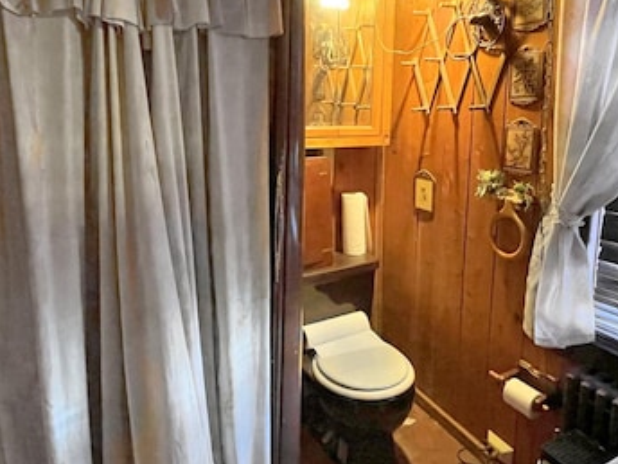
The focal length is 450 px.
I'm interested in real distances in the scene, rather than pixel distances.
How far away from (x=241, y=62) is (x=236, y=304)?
2.05 ft

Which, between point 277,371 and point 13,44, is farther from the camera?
point 277,371

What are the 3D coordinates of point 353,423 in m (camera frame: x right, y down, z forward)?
(0.18, 0.73, 1.85)

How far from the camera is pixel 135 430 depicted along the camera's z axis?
115 cm

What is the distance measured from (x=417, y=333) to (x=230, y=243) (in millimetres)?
1459

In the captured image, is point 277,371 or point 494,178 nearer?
point 277,371

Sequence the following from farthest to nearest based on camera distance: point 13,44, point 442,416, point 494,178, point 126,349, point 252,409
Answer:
point 442,416
point 494,178
point 252,409
point 126,349
point 13,44

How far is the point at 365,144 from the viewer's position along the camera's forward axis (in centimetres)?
217

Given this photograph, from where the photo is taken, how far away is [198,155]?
1.11m

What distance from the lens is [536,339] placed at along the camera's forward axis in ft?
4.95

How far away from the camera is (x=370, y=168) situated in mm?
2439

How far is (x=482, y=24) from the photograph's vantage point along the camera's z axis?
1.60 meters

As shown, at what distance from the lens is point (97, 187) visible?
105 centimetres

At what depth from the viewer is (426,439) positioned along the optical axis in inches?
86.3

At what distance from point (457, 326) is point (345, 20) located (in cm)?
148

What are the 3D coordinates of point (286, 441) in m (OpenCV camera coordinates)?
(-0.06, 0.60, 1.41)

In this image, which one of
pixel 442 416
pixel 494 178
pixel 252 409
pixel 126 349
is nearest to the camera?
pixel 126 349

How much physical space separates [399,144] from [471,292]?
0.80m

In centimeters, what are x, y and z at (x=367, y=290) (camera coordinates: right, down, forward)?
(33, 30, 249)

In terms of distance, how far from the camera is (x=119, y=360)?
3.72 feet

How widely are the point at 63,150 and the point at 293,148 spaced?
1.74ft

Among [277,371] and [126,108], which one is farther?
[277,371]

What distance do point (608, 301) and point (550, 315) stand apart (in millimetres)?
239
